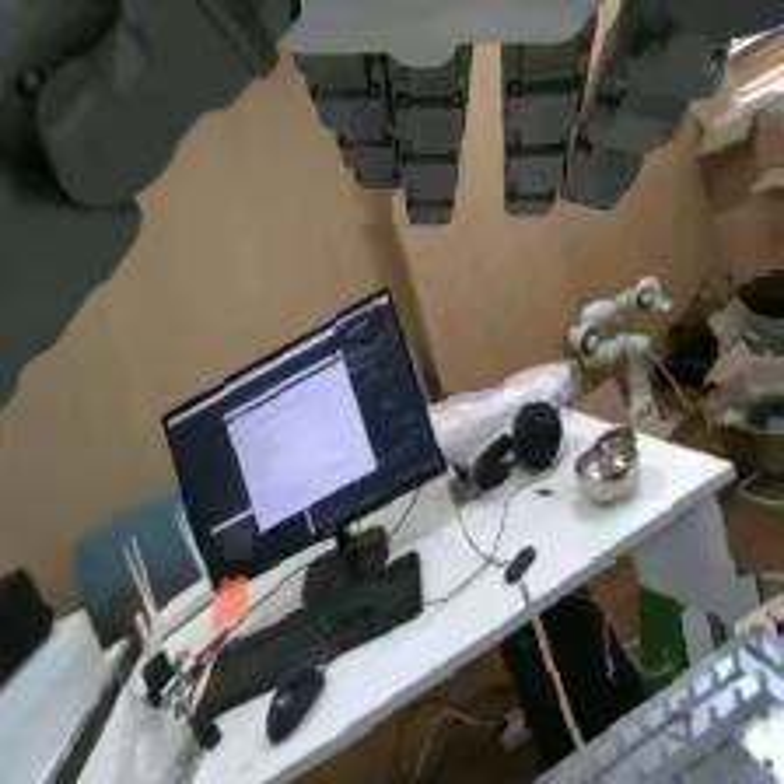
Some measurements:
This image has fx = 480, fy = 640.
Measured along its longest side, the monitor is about 21 in.
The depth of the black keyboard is 35 in.
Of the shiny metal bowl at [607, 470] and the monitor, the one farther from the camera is the monitor.
